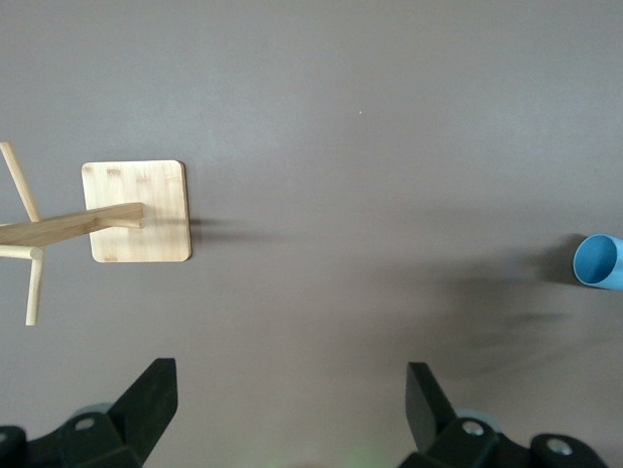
Prompt: What depth would a depth sensor at the camera report for the point at 9,347?
Response: approximately 678 millimeters

Prompt: The point at 250,148 closer than the point at 204,446?
Response: yes

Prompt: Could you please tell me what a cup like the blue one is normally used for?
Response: Holding drinks.

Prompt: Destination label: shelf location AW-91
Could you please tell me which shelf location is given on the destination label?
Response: The shelf location given is AW-91.

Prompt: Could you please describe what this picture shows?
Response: A wooden stand with several pegs and a square base sits on the left of a plain grey surface, with a blue cup at the right edge and two black gripper fingers at the bottom.

Prompt: Depth to the cup seen at 606,263, please.
Response: approximately 576 millimeters

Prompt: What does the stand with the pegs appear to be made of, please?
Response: It appears to be made of light-coloured wood.

